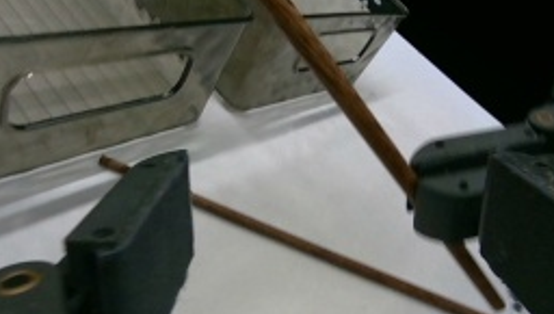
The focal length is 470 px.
From the lens, pixel (226, 70) is about 29.5 centimeters away.
Relative to the camera, pixel (247, 137) sits at a depth of 29.5 centimeters.
The distance from the camera to pixel (358, 44) is 34.1 centimeters.
The camera is separated from pixel (7, 133) by 18.2 centimeters.
